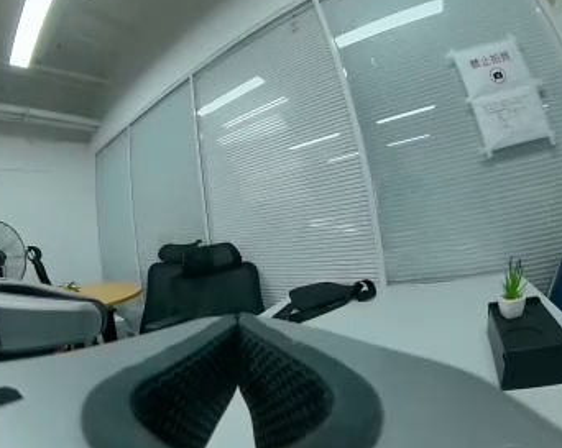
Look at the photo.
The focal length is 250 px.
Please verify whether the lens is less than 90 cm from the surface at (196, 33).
No
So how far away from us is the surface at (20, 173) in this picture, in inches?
78.5 in, roughly.
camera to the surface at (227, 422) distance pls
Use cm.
It's about 40.9 cm away.
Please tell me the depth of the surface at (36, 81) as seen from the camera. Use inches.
80.8 in or so.
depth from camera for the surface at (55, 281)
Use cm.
222.8 cm.
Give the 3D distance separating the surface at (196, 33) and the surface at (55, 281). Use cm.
Around 313.5 cm.
